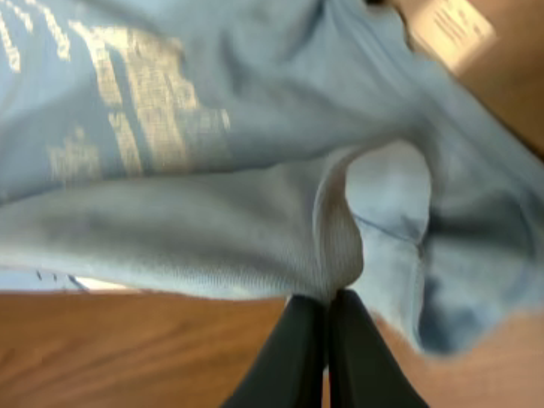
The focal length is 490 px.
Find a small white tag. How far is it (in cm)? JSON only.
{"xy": [453, 33], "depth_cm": 19.5}
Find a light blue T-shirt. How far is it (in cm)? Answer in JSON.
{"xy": [130, 63], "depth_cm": 25.0}
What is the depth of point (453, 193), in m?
0.21
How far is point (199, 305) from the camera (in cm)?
28.9
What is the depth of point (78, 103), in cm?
27.1
